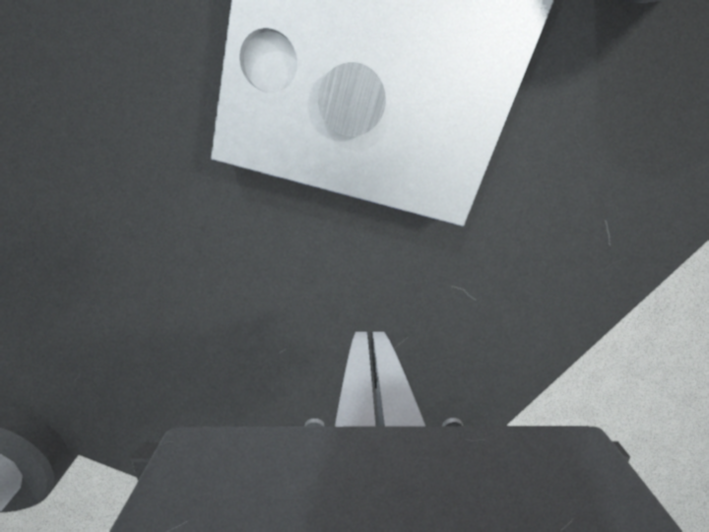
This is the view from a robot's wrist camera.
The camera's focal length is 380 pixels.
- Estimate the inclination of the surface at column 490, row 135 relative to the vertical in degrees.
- 90°.
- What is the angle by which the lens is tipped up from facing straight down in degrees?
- 23°.
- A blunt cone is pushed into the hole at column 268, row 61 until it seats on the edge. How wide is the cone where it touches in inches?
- 1.0 inches.
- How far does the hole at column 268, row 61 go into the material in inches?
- 0.4 inches.
